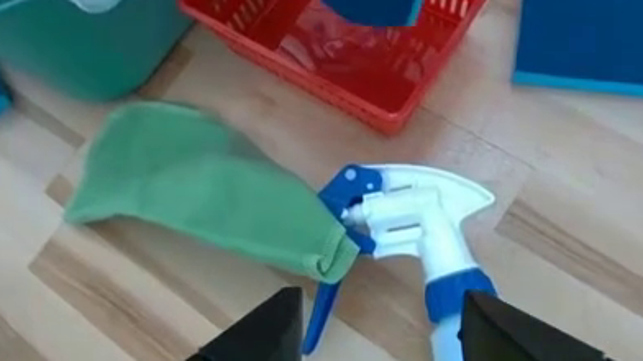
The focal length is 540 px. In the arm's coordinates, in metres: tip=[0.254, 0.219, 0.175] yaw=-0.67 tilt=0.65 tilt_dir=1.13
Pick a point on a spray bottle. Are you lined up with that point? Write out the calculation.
Spray bottle: pixel (440, 250)
Going straight down, the gripper lands at: (415, 346)
Offset right in the picture ≈ 0.015 m
Offset up in the picture ≈ 0.042 m
Picture right, in the arm's axes = (cos(yaw), sin(yaw)) = (cos(-0.67), sin(-0.67)) = (0.784, -0.621)
Picture up, in the arm's axes = (-sin(yaw), cos(yaw)) = (0.621, 0.784)
Move = offset right × picture right + offset up × picture up = 0.015 × (0.784, -0.621) + 0.042 × (0.621, 0.784) = (0.038, 0.024) m
Target = tip + move = (0.254, 0.219) + (0.038, 0.024) = (0.292, 0.243) m
Distance to move = √(0.038² + 0.024²) = 0.045 m
Lined up (within 0.02 m)? 0.045 ≥ 0.02, so no
